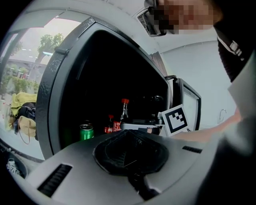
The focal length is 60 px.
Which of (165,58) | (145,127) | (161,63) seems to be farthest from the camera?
(165,58)

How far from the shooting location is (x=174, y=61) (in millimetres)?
1199

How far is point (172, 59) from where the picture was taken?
124.4 centimetres

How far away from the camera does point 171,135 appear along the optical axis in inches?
3.94

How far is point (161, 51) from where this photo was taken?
1.407 m

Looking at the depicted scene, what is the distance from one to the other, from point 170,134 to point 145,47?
1.619 meters

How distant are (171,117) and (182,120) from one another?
2.6 centimetres

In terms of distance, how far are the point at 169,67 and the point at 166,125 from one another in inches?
73.33

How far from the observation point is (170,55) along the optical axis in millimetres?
1284

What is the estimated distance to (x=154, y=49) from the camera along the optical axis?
4.431 ft

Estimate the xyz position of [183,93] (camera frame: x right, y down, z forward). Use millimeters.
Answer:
(242, -37, 211)

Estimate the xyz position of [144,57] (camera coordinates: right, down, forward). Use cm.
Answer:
(4.2, -11.6, 13.5)

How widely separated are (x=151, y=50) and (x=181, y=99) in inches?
68.60

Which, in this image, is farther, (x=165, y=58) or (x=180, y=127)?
(x=165, y=58)

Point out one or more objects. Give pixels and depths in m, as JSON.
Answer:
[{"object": "green can", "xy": [86, 131], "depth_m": 0.169}]

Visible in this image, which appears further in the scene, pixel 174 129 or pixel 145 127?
pixel 145 127

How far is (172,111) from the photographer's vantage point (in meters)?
0.115

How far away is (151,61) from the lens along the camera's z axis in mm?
156
